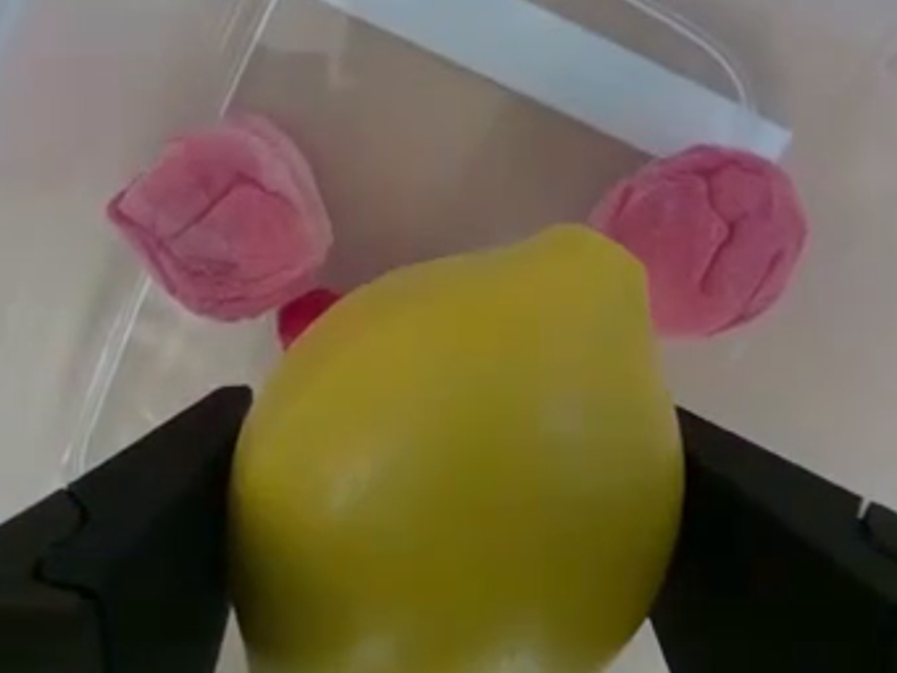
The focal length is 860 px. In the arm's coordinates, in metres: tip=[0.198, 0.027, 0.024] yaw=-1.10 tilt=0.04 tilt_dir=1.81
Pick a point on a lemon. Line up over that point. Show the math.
Lemon: pixel (459, 490)
Where the gripper would land: (415, 430)
Offset right in the picture: about 0.002 m
Offset up in the picture: about 0.013 m, after correcting for the viewing angle (in raw pixels, the point is below the landing spot)
Picture right, in the arm's axes = (cos(yaw), sin(yaw)) = (cos(-1.10), sin(-1.10)) = (0.454, -0.891)
Picture up, in the arm's axes = (-sin(yaw), cos(yaw)) = (0.891, 0.454)
Move = offset right * picture right + offset up * picture up = 0.002 * (0.454, -0.891) + 0.013 * (0.891, 0.454) = (0.012, 0.004) m
Goal = tip + move = (0.198, 0.027) + (0.012, 0.004) = (0.210, 0.031) m
Length of the move = sqrt(0.012^2 + 0.004^2) = 0.013 m
Lined up before moving (within 0.02 m)? 0.013 < 0.02, so yes
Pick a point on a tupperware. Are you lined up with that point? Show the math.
Tupperware: pixel (356, 143)
Where the gripper would land: (415, 430)
Offset right in the picture: about -0.008 m
Offset up in the picture: about 0.031 m
Picture right, in the arm's axes = (cos(yaw), sin(yaw)) = (cos(-1.10), sin(-1.10)) = (0.454, -0.891)
Picture up, in the arm's axes = (-sin(yaw), cos(yaw)) = (0.891, 0.454)
Move = offset right * picture right + offset up * picture up = -0.008 * (0.454, -0.891) + 0.031 * (0.891, 0.454) = (0.024, 0.021) m
Goal = tip + move = (0.198, 0.027) + (0.024, 0.021) = (0.222, 0.048) m
Length of the move = sqrt(0.024^2 + 0.021^2) = 0.032 m
Lined up (within 0.02 m)? 0.032 >= 0.02, so no
